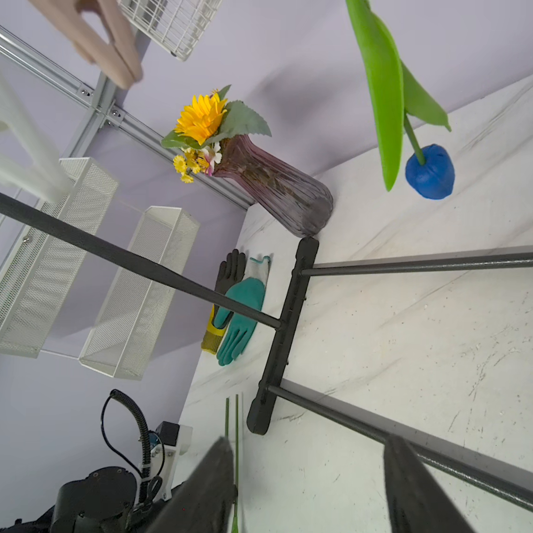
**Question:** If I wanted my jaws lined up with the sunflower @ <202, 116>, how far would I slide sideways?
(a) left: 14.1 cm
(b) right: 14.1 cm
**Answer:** a

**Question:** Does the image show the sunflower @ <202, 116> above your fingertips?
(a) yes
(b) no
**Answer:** a

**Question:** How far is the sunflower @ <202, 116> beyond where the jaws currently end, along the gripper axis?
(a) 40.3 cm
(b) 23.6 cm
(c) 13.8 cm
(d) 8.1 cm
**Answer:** a

